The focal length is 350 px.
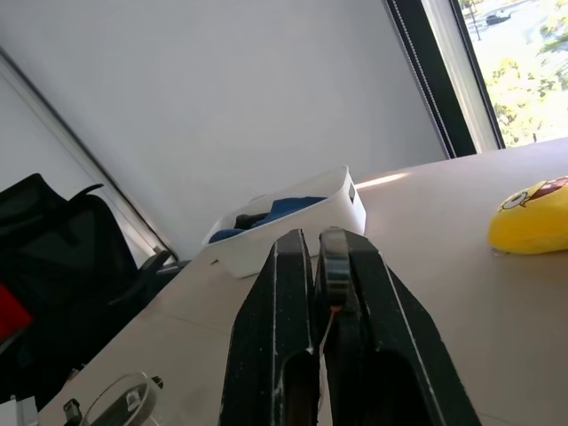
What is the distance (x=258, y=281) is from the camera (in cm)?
7.5

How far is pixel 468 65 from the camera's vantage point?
81.5cm

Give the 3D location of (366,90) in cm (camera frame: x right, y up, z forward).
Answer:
(20.9, 29.6, 84.9)

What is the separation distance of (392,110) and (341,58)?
17.6 centimetres

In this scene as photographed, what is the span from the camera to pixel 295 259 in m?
0.08

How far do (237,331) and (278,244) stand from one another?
2.5cm

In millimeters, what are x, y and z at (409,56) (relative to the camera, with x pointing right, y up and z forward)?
(283, 341, 759)

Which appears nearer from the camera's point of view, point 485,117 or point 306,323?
point 306,323

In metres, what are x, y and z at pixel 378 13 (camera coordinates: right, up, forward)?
(0.216, 0.435, 0.760)

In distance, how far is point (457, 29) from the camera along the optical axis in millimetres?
791

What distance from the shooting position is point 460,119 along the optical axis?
0.78 metres

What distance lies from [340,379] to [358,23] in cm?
86.7

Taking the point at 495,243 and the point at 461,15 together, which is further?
the point at 461,15

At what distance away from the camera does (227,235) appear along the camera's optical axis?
0.55m

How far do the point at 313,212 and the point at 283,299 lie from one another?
1.348 ft

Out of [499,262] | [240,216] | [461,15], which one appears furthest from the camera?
[461,15]

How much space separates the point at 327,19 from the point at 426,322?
0.87 m

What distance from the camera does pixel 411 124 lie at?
0.85 meters

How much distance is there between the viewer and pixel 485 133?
2.820 ft

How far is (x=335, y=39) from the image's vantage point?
2.671 ft

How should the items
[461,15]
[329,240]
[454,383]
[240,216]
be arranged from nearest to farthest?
[454,383], [329,240], [240,216], [461,15]

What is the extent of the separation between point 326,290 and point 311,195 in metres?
0.51

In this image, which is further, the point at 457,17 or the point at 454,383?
the point at 457,17
